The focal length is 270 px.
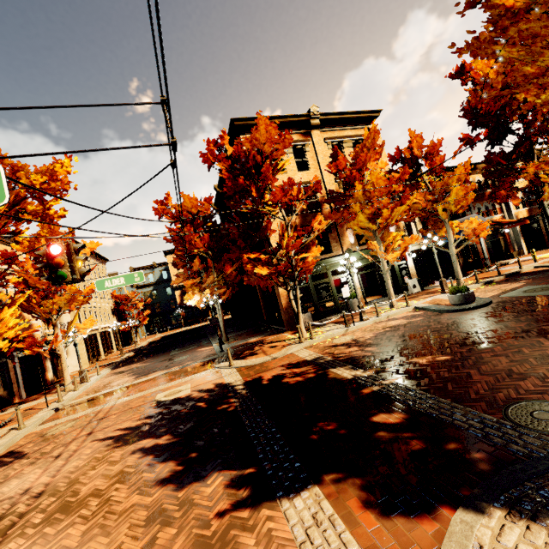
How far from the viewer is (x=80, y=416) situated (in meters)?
11.0

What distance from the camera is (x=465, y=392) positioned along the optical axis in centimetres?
557

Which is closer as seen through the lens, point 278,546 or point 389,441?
point 278,546

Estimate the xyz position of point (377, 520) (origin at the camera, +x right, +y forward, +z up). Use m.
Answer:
(1.23, 3.30, -2.96)

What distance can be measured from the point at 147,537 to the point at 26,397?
21007 millimetres

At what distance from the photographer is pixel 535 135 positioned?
19.1 metres

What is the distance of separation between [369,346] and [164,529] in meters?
8.15

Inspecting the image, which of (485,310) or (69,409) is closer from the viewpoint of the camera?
(485,310)

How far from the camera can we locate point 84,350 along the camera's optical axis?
26812 mm

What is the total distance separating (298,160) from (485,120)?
49.0 feet

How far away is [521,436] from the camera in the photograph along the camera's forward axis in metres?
4.02

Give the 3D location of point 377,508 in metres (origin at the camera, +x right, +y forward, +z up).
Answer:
(1.29, 3.46, -2.95)

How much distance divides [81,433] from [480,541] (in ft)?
35.2

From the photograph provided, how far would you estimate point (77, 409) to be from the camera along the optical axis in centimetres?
1213

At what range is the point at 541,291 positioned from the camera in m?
11.7

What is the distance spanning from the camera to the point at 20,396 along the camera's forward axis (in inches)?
706

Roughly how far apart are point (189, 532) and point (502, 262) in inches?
1166

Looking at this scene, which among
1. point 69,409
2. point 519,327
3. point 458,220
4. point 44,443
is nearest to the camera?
point 519,327

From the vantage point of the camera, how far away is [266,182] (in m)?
11.5

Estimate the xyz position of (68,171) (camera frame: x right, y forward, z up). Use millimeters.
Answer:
(-8115, 10797, 4032)

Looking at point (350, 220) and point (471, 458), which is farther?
point (350, 220)

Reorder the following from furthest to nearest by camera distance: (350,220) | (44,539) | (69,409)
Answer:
(350,220) > (69,409) > (44,539)

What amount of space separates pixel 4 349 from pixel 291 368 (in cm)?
1053
